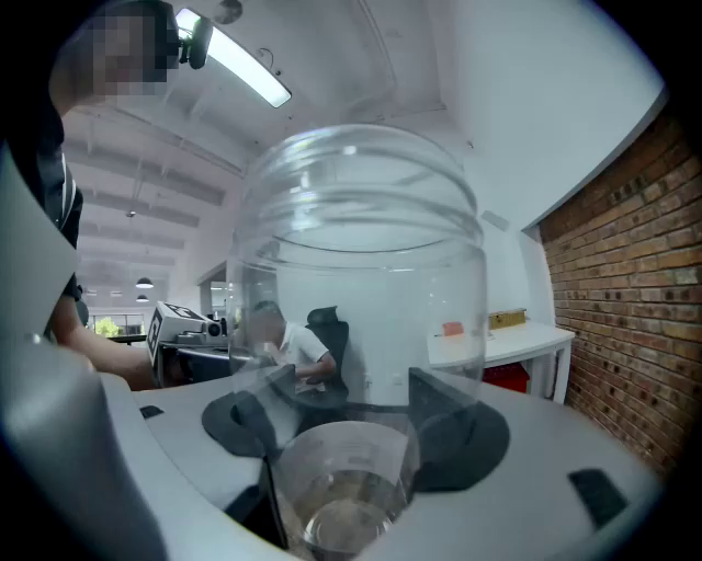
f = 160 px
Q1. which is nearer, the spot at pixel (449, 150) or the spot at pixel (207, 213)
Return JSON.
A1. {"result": "spot at pixel (449, 150)"}

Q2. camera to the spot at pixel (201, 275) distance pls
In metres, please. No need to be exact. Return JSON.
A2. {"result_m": 3.0}

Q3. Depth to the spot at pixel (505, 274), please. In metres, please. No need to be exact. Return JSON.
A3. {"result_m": 1.0}

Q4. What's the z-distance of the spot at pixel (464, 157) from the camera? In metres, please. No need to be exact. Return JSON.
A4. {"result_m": 1.1}

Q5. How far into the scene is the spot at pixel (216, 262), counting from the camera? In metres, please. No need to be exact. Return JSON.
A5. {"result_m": 2.6}

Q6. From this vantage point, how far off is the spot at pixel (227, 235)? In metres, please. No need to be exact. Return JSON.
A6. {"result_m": 2.5}

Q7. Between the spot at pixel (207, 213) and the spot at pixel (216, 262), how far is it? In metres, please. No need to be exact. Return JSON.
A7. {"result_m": 1.6}

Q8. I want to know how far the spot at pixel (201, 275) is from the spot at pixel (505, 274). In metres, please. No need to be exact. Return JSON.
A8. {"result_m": 5.0}

